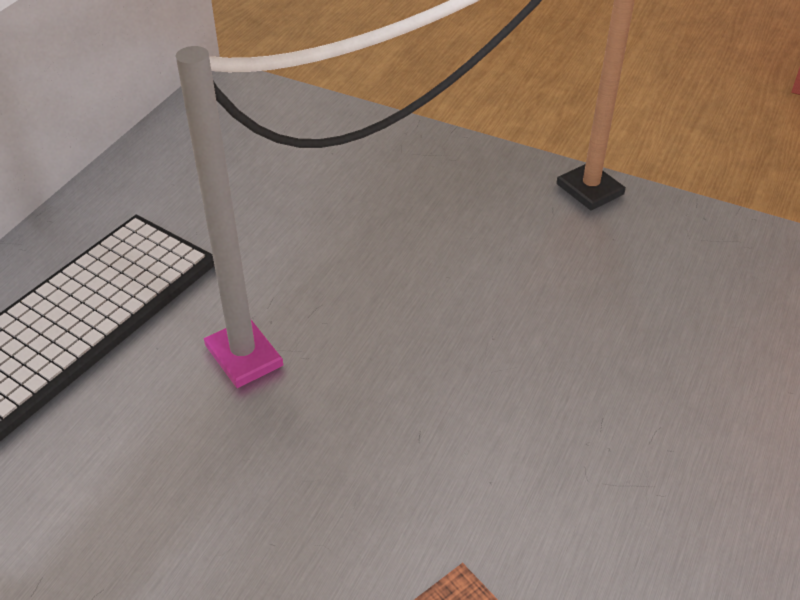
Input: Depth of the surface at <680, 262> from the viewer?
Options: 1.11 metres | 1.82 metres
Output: 1.11 metres
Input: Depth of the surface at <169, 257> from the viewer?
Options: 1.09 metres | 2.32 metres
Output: 1.09 metres
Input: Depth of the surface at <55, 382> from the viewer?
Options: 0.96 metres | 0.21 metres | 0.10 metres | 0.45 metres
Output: 0.96 metres
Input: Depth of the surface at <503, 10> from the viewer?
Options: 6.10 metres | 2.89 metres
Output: 2.89 metres
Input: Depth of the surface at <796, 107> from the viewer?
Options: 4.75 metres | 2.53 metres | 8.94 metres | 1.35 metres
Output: 2.53 metres
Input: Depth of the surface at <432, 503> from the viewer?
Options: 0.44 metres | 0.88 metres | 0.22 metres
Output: 0.88 metres
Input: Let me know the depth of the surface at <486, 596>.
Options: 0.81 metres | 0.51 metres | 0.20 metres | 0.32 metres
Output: 0.81 metres
